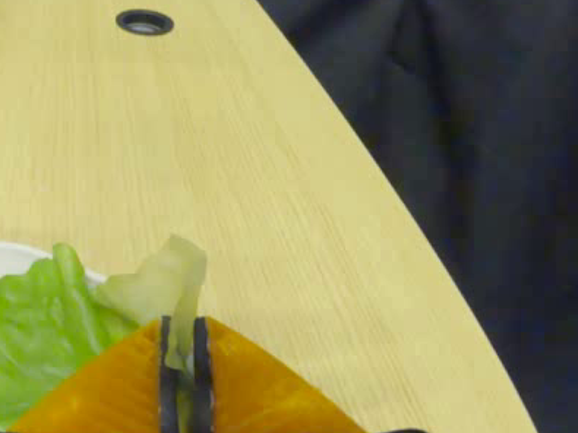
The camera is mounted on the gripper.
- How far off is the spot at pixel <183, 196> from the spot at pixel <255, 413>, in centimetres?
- 18.6 centimetres or so.
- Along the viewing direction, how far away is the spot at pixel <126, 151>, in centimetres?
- The depth is 27.7 centimetres.
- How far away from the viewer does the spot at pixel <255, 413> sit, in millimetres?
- Roughly 101 millimetres.
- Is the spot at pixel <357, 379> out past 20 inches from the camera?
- no
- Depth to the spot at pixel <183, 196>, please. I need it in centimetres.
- The camera is 26.6 centimetres from the spot at pixel <183, 196>.
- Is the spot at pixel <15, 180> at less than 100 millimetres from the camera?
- no
